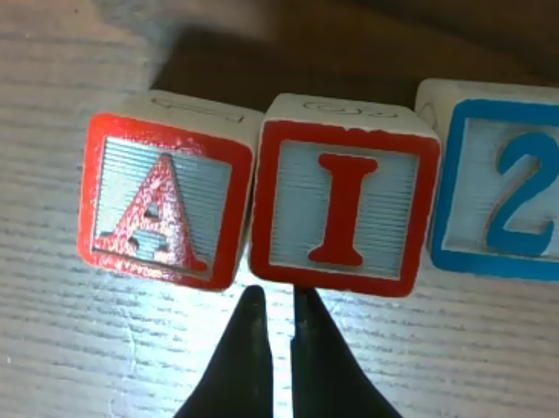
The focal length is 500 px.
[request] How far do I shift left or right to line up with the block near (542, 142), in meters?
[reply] Right: 0.044 meters.
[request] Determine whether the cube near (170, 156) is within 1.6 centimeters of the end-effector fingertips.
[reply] No.
